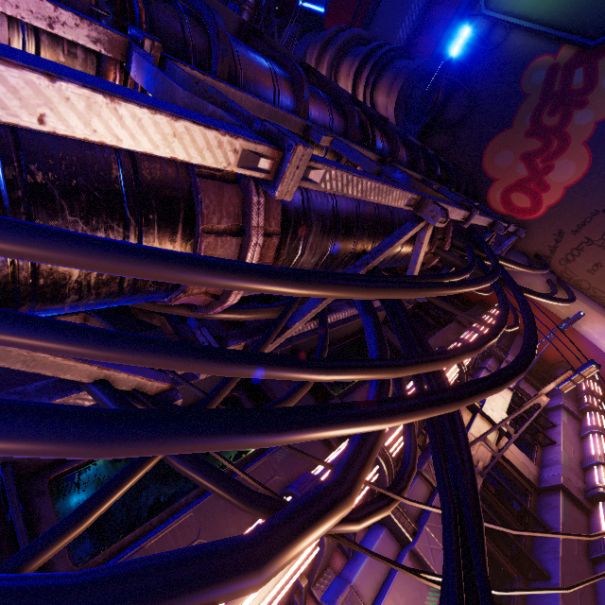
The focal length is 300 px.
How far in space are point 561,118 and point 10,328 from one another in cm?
1812

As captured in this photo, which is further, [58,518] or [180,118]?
[58,518]

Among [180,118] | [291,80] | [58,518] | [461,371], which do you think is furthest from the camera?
[461,371]

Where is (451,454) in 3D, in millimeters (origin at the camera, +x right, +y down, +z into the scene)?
(867, 884, 1762)

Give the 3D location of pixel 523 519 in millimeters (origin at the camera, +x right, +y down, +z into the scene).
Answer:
(4940, 4855, 6770)

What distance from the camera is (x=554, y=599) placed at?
5.18 m

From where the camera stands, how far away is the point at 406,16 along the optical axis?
17.0m

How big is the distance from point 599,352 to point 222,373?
63.9 feet

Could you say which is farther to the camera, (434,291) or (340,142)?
(340,142)

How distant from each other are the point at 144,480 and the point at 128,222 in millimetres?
4299

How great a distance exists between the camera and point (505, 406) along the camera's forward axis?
30.5 feet

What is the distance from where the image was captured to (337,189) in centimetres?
246

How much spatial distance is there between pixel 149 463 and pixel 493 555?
7.69m

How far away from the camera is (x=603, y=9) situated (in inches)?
430

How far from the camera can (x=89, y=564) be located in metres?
3.45

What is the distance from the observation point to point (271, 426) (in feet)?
3.40

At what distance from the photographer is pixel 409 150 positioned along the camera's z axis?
861 centimetres

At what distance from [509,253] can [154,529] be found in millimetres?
14969

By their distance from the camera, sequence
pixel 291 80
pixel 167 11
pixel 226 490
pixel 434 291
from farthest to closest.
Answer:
pixel 291 80 → pixel 167 11 → pixel 434 291 → pixel 226 490

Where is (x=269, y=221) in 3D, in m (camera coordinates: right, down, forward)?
(-0.26, -0.66, 2.45)

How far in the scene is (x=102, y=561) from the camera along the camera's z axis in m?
3.52

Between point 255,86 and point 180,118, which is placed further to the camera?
point 255,86

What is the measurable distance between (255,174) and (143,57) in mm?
1487
